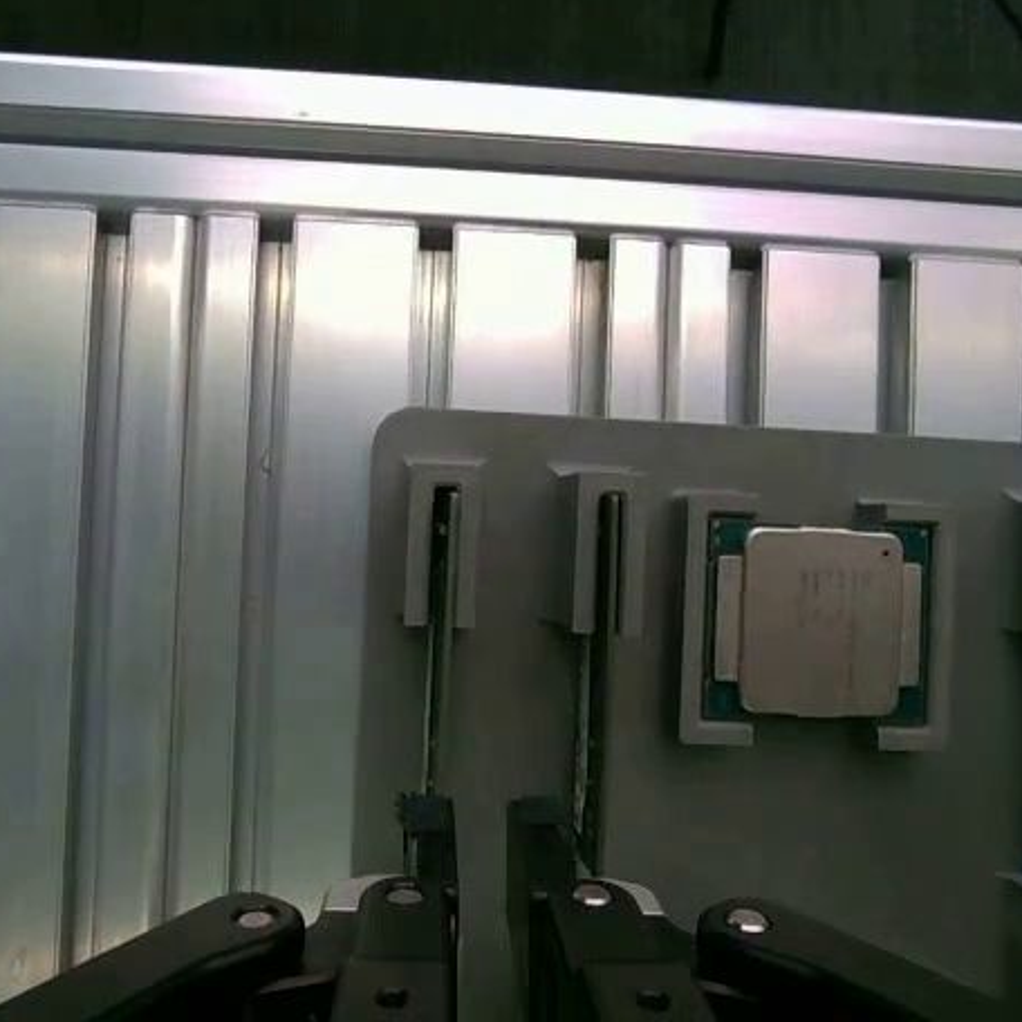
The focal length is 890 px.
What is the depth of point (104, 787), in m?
0.214
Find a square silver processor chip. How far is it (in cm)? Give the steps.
Pixel: (821, 653)
Opposite edges: (817, 716), (824, 530)
Size in pixels = √((824 − 817)² + (716 − 530)²) = 186 px
Real size ≈ 4.3 cm
Depth = focal length × real size ÷ size in pixels = 890 × 4.3 ÷ 186 = 20.6 cm
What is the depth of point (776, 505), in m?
0.216
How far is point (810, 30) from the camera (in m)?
1.112
